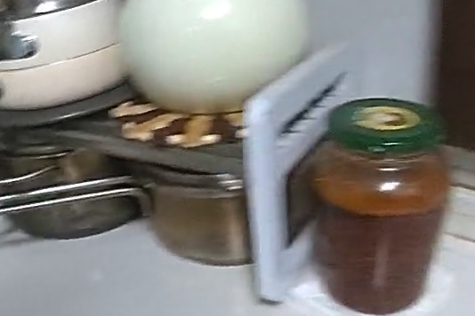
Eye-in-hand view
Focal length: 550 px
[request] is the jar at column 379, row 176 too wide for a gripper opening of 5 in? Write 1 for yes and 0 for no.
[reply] 0
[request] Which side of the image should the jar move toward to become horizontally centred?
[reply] left
